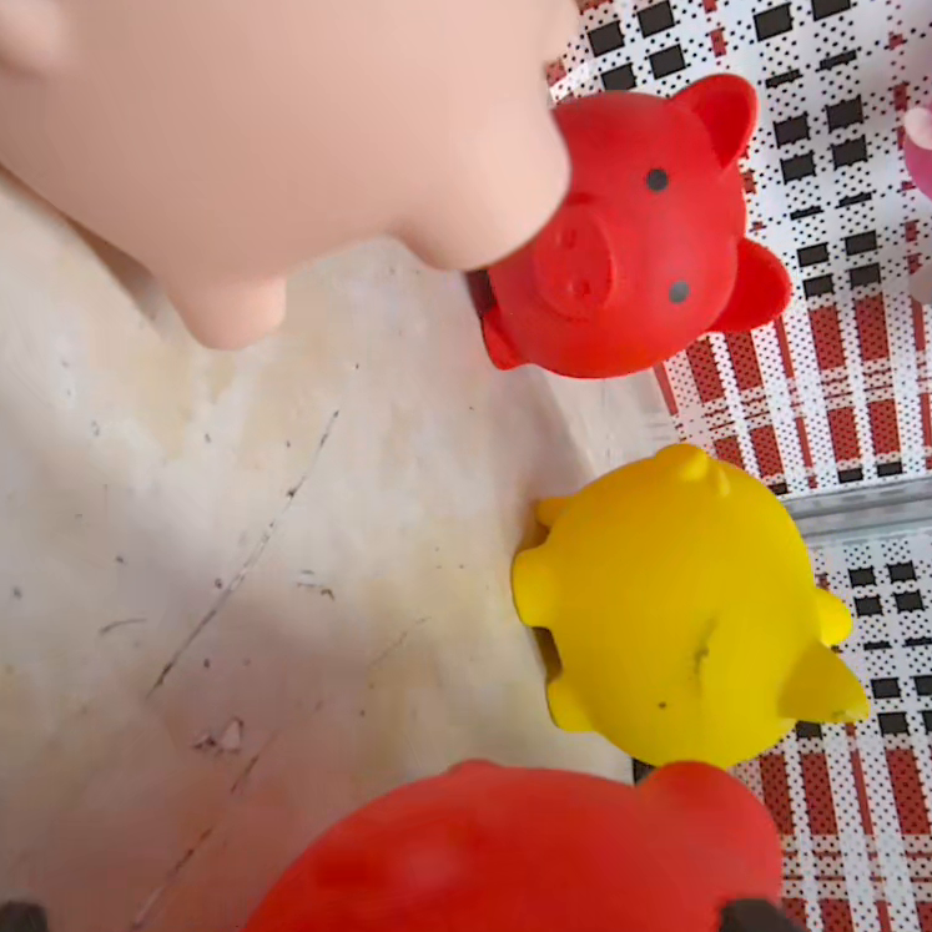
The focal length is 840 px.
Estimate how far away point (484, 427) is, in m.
0.332
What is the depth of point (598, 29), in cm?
59.1
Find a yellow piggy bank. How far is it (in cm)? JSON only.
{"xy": [670, 590], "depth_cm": 29.5}
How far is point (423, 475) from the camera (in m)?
0.273
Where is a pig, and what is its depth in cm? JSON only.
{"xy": [645, 268], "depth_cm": 29.2}
